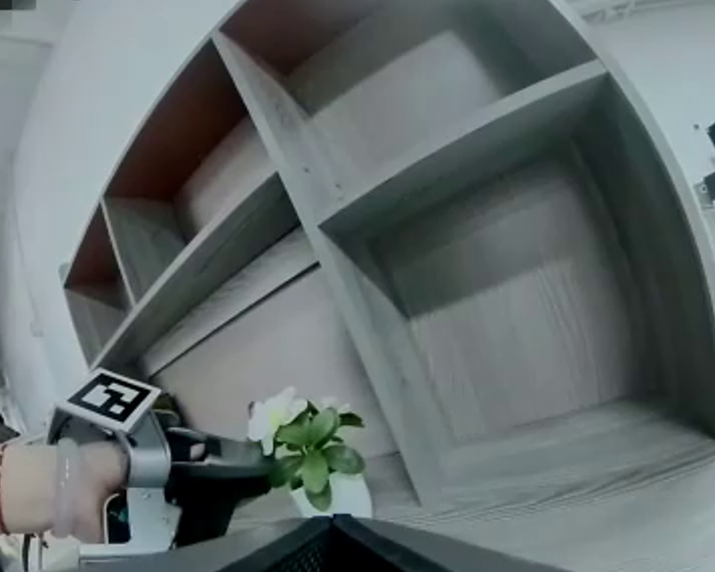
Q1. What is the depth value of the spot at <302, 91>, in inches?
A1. It's roughly 15.9 in from the lens.

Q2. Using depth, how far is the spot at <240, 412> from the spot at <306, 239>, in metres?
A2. approx 0.326 m

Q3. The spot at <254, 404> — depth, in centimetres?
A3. It's roughly 44.1 cm from the lens.

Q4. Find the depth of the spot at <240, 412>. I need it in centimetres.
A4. About 47.9 cm.

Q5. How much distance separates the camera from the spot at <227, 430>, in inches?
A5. About 19.6 in.

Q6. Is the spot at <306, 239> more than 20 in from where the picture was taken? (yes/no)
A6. no

